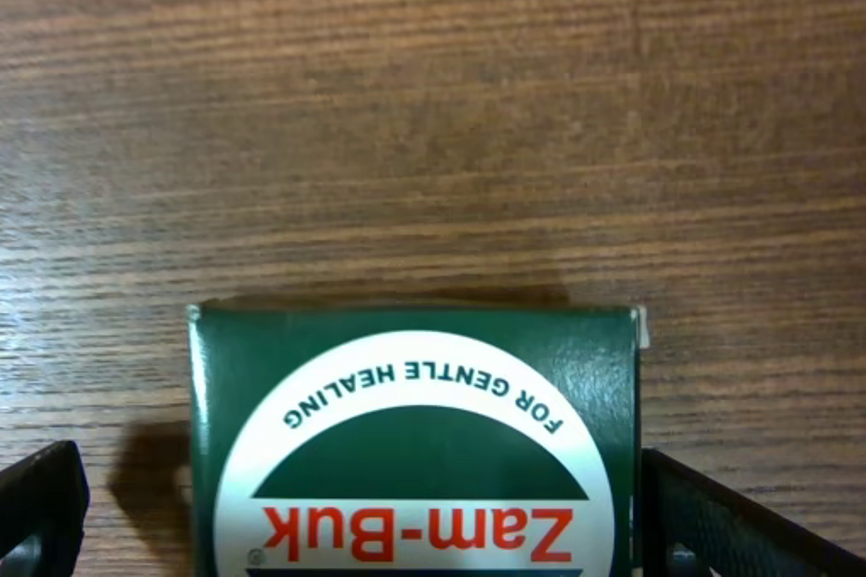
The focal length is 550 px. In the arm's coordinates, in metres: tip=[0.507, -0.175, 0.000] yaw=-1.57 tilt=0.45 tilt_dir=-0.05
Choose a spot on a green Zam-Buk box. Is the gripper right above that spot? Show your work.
Green Zam-Buk box: pixel (415, 433)
Going straight down, the gripper lands at: (363, 471)
Offset right in the image ≈ 0.007 m
Offset up in the image ≈ 0.011 m
Image right, in the arm's axes = (cos(yaw), sin(yaw)) = (cos(-1.57), sin(-1.57)) = (0.001, -1.000)
Image up, in the arm's axes = (-sin(yaw), cos(yaw)) = (1.000, 0.001)
Move = offset right × image right + offset up × image up = 0.007 × (0.001, -1.000) + 0.011 × (1.000, 0.001) = (0.011, -0.007) m
Target = tip + move = (0.507, -0.175) + (0.011, -0.007) = (0.518, -0.182) m
Distance to move = √(0.011² + (-0.007)²) = 0.013 m
Lined up (within 0.02 m)? 0.013 < 0.02, so yes
